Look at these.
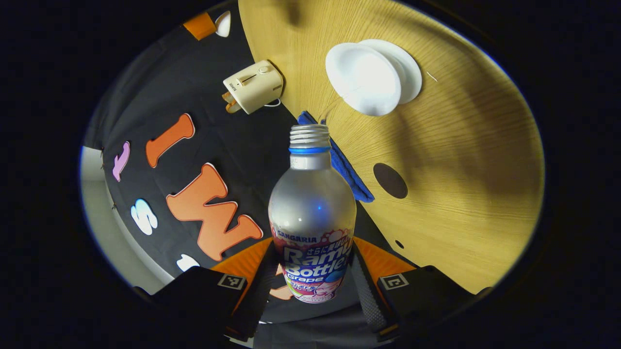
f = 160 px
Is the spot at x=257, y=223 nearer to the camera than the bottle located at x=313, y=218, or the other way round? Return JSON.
{"estimate": "bottle located at x=313, y=218"}
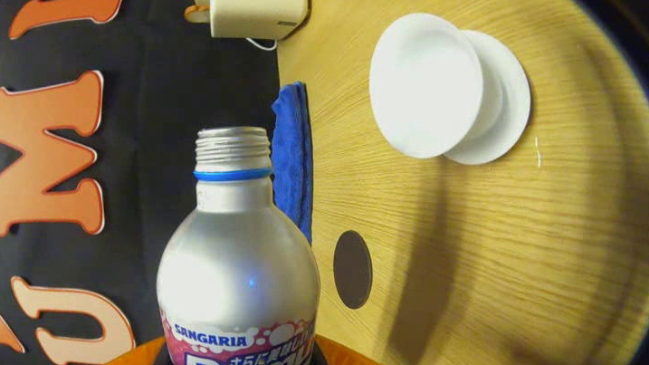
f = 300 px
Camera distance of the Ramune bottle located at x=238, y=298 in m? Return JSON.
{"estimate_m": 0.079}
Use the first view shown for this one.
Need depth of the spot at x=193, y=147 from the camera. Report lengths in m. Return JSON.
{"estimate_m": 0.514}
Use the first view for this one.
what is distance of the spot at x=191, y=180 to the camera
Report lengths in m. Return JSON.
{"estimate_m": 0.484}
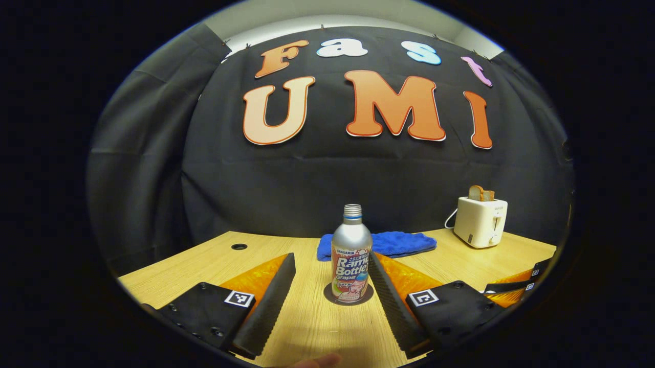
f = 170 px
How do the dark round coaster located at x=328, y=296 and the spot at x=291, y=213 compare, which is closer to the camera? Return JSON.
{"estimate": "dark round coaster located at x=328, y=296"}
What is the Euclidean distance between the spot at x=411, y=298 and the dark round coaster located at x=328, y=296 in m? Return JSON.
{"estimate_m": 0.234}
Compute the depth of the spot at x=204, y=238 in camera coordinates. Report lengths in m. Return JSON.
{"estimate_m": 0.570}
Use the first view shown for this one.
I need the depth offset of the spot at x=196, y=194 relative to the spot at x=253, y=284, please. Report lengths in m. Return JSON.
{"estimate_m": 0.406}
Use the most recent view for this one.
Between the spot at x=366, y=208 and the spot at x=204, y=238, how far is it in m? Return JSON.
{"estimate_m": 0.736}
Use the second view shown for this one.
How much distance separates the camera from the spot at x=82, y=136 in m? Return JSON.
{"estimate_m": 0.402}
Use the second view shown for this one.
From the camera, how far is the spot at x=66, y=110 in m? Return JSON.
{"estimate_m": 0.382}
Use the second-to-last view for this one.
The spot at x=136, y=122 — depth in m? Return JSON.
{"estimate_m": 0.457}
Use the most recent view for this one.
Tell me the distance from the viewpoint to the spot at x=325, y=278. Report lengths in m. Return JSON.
{"estimate_m": 0.304}
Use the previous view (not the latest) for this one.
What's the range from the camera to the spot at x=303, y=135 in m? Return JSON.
{"estimate_m": 0.452}
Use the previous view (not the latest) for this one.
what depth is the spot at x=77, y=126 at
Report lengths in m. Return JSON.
{"estimate_m": 0.393}
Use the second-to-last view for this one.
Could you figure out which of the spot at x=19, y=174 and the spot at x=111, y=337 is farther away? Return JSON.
{"estimate": "spot at x=111, y=337"}
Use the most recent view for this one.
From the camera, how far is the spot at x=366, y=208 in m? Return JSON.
{"estimate_m": 0.550}
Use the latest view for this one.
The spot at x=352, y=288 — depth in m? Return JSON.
{"estimate_m": 0.206}
